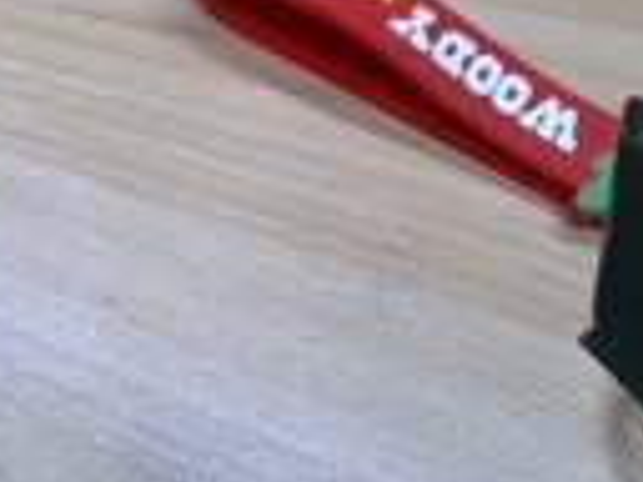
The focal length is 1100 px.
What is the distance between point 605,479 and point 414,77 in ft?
0.199

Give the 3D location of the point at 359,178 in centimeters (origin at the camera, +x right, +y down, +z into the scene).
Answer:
(0.5, -0.9, 16.3)

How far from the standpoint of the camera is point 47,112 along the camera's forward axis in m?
0.159

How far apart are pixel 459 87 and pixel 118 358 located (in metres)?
0.064

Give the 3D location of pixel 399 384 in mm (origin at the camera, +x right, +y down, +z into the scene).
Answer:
(9, 18, 144)

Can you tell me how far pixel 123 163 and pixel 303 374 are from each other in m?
0.041

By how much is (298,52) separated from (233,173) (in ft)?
0.088

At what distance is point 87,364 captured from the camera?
0.137 m

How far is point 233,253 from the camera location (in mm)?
151

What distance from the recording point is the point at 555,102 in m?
0.166

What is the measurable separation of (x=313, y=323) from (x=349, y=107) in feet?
0.131

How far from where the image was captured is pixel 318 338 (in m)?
0.145

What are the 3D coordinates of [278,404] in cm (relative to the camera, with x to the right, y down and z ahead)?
(-0.6, 2.0, 13.9)

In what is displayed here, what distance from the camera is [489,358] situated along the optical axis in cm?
14.9

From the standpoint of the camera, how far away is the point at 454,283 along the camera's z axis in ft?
0.507

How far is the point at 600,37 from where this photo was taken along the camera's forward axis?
191mm

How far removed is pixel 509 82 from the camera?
0.165 m
